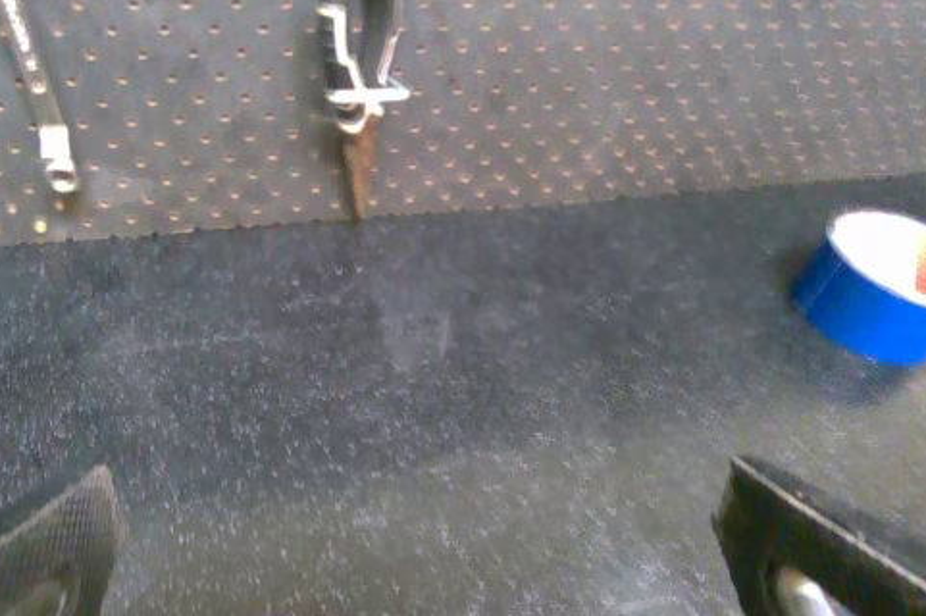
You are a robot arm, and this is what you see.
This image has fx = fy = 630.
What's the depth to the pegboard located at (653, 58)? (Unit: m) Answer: About 0.402 meters from the camera.
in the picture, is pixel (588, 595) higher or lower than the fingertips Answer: In the picture, pixel (588, 595) appears lower than the fingertips.
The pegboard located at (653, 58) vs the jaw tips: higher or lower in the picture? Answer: In the picture, the pegboard located at (653, 58) appears higher than the jaw tips.
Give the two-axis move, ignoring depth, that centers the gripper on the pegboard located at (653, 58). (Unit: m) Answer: Slide 0.139 meters right and 0.017 meters up.
